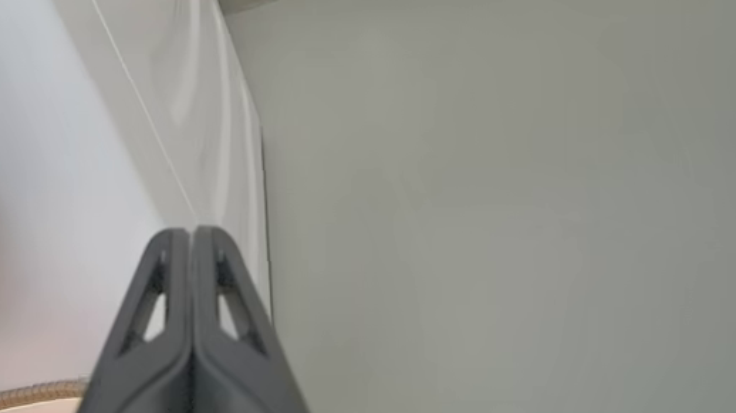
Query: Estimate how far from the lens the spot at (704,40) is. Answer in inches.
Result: 32.2 inches
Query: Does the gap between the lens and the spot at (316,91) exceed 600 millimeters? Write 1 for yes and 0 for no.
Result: 1
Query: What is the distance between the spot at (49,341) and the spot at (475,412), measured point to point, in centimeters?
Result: 31.5 centimeters
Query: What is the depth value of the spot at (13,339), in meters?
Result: 0.435 meters
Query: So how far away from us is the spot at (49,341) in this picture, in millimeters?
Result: 440 millimeters
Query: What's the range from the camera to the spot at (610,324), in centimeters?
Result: 60.3 centimeters
